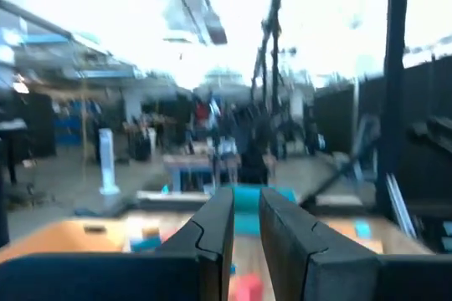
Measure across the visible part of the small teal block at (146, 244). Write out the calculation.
Actual size ≈ 6.2 cm
Endpoints: (130, 248), (160, 241)
Size in pixels = sqrt((160 - 130)^2 + (248 - 241)^2) = 31 px
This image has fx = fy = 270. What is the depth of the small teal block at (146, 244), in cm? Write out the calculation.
Depth = focal length * actual size / size in pixels = 270 * 6.2 / 31 = 54.0 cm
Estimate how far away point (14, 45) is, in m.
4.689
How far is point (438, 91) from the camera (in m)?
2.299
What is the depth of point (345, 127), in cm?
341.1
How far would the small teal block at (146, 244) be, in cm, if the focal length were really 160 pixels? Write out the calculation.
Depth = focal length * actual size / size in pixels = 160 * 6.2 / 31 = 32.0 cm
